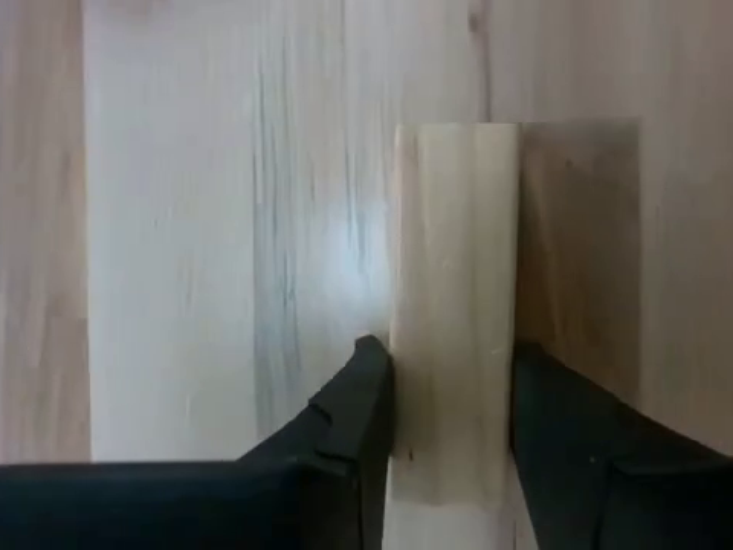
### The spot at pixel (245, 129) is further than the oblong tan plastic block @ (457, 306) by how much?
Something like 1.0 in.

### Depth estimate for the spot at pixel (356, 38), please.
Roughly 4.5 in.

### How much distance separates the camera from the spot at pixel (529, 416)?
3.2 in or so.

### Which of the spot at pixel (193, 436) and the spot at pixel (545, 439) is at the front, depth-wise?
The nearer one is the spot at pixel (545, 439).

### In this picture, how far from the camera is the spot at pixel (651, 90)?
Roughly 4.0 in.

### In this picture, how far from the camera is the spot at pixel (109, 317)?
Approximately 4.9 in.

